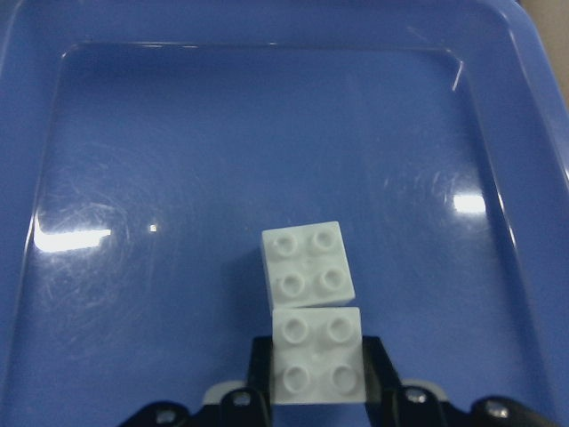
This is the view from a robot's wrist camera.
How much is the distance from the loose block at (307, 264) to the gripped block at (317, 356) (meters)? 0.035 m
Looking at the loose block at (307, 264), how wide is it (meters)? 0.032 m
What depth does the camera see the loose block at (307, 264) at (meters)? 0.161 m
